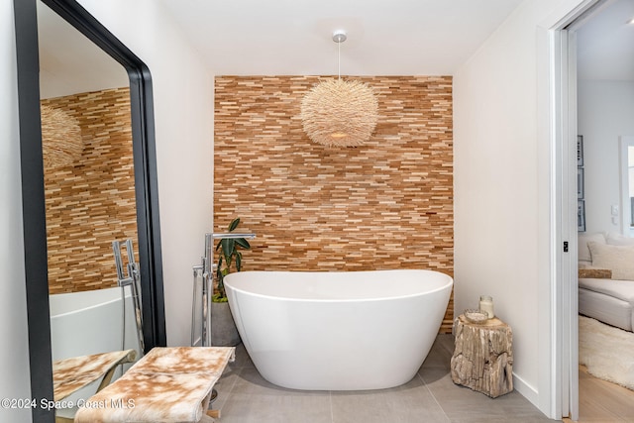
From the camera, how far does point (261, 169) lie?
11.9 feet

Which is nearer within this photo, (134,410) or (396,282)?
(134,410)

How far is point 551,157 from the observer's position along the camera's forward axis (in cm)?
210

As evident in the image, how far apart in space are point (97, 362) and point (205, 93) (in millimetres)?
2446

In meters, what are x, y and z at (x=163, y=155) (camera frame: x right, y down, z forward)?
(-1.00, -0.37, 2.45)

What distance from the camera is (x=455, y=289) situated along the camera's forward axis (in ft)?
11.7

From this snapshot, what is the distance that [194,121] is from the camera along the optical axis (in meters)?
3.07

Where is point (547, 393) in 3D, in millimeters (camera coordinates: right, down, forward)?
(1296, 1026, 2117)

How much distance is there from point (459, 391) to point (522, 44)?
7.41 feet

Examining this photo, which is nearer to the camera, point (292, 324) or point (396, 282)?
point (292, 324)

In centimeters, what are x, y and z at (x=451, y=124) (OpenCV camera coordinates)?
(130, -84, 363)

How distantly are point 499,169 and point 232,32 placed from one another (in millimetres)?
2187

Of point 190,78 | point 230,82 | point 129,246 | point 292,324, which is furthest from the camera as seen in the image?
point 230,82

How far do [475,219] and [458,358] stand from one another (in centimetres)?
118

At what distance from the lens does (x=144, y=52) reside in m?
2.18

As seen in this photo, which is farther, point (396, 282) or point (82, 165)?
point (396, 282)

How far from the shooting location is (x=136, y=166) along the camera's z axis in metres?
2.02

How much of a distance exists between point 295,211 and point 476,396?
2103mm

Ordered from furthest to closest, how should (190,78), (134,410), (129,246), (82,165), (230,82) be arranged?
(230,82), (190,78), (129,246), (82,165), (134,410)

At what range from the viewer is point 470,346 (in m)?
2.41

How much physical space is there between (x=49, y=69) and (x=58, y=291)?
80cm

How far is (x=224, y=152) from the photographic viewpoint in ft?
11.9

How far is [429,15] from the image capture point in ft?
8.32
